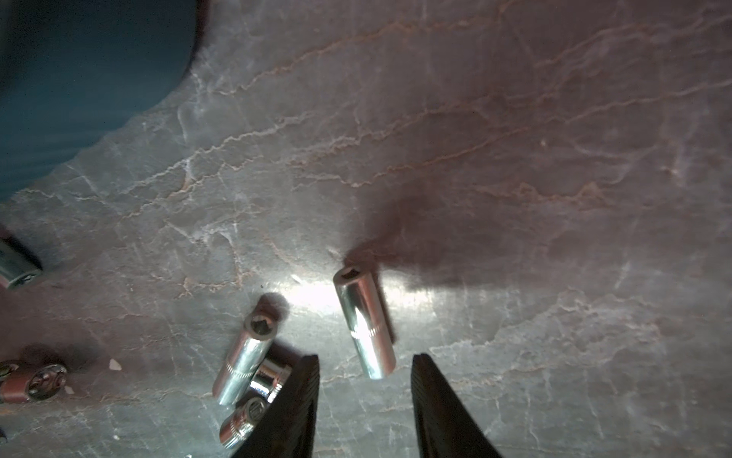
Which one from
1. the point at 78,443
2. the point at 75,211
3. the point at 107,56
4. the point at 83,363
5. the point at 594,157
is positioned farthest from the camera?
the point at 78,443

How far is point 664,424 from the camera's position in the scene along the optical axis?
0.409 ft

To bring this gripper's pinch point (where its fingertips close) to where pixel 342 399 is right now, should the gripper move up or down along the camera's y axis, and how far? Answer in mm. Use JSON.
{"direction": "down", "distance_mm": 41}

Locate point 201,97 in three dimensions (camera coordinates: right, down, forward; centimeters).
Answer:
(-6.6, -4.9, 10.7)

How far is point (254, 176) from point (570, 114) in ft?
0.412

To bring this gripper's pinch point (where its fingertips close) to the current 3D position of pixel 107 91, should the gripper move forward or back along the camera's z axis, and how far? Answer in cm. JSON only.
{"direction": "back", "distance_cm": 1.9}

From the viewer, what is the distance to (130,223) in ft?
0.421

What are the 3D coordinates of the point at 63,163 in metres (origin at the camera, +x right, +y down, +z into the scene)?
(-0.143, -0.027, 0.123)

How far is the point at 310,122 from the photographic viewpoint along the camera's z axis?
0.343 feet

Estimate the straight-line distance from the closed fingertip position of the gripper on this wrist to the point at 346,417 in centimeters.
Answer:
7.5

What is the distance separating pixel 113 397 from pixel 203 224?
0.143 meters

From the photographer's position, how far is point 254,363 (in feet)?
0.414

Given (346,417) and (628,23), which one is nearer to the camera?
(628,23)

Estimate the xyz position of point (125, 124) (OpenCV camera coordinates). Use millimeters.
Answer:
(-103, -40, 112)

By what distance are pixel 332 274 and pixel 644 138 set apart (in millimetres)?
130

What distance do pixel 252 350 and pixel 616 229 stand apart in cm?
16.4

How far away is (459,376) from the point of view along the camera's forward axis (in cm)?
13.1

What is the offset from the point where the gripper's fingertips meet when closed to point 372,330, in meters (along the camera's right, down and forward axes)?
(0.005, -0.007, 0.019)

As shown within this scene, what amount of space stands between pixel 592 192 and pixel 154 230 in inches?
7.68

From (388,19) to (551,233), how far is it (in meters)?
0.100

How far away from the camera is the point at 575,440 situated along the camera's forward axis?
0.134m

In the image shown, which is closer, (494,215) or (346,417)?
(494,215)

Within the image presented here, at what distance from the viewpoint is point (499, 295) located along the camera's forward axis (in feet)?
0.380

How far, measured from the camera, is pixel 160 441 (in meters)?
0.175

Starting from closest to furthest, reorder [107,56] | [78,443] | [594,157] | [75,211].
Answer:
[107,56]
[594,157]
[75,211]
[78,443]

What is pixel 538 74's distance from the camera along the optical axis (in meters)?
0.091
